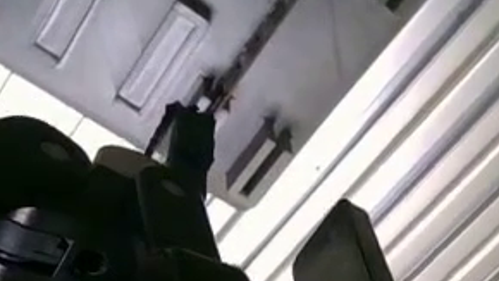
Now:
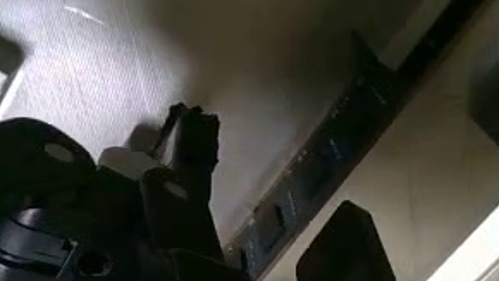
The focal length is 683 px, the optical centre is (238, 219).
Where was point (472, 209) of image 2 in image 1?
[370, 46]
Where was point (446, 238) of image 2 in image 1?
[356, 65]
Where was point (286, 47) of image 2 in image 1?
out of view
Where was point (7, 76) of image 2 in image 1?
out of view
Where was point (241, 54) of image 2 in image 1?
out of view
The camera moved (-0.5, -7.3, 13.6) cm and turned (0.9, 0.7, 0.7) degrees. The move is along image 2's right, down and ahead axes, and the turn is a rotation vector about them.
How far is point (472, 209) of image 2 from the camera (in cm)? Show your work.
In image 1: (370, 46)
Lens distortion: small
Without the rotation = (370, 46) rotated by (-0.9, -0.7, -0.7) degrees = (359, 56)
Shift in y = 56 - 209 = -153 px
Pixels from centre = 56 - 219 = -163 px
Depth = (focal length * move down - pixels from centre * move ahead) / shift = (683 * (-7.3) - (-163) * 13.6) / (-153) = (-4985.9 - (-2216.8)) / (-153) = -2769.1 / (-153) = 18.1 cm
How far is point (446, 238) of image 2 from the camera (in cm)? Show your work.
In image 1: (356, 65)
Lens distortion: small
Without the rotation = (356, 65) rotated by (-0.9, -0.7, -0.7) degrees = (345, 75)
Shift in y = 75 - 238 = -163 px
Pixels from centre = 75 - 219 = -144 px
Depth = (focal length * move down - pixels from centre * move ahead) / shift = (683 * (-7.3) - (-144) * 13.6) / (-163) = (-4985.9 - (-1958.4)) / (-163) = -3027.5 / (-163) = 18.6 cm
